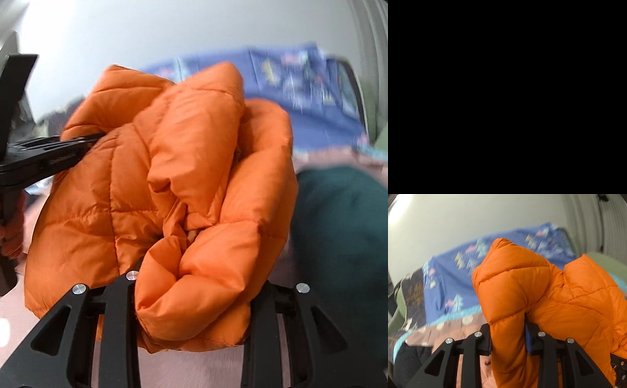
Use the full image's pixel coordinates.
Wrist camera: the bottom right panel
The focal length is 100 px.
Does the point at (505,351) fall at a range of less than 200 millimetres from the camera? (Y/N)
Y
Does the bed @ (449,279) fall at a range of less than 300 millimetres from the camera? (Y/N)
N
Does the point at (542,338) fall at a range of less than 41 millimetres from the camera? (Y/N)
N
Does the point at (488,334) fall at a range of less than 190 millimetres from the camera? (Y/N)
Y
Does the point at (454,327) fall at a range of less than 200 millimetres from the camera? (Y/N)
N
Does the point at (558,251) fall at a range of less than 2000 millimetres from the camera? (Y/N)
Y
